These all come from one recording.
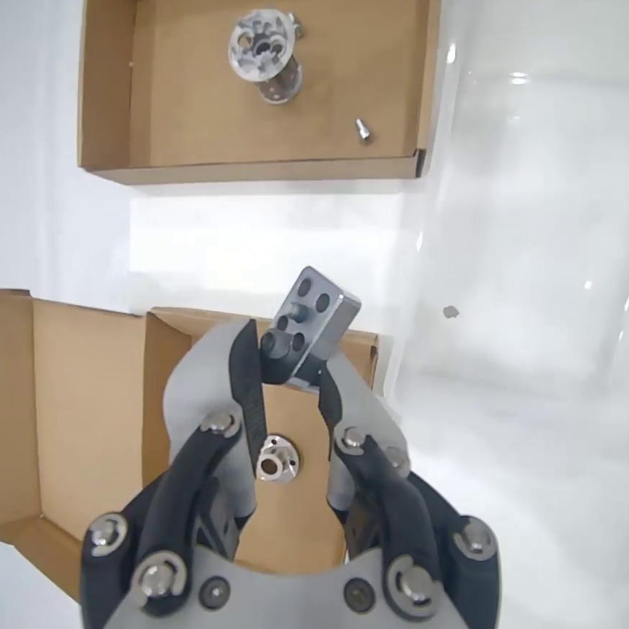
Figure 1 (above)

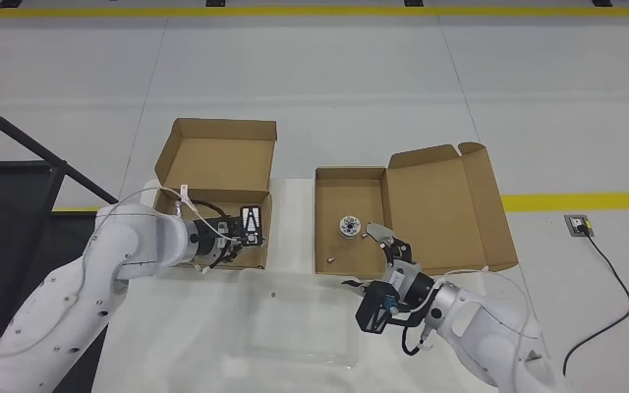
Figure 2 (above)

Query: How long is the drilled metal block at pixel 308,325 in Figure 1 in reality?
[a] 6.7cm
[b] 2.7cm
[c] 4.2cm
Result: [c] 4.2cm
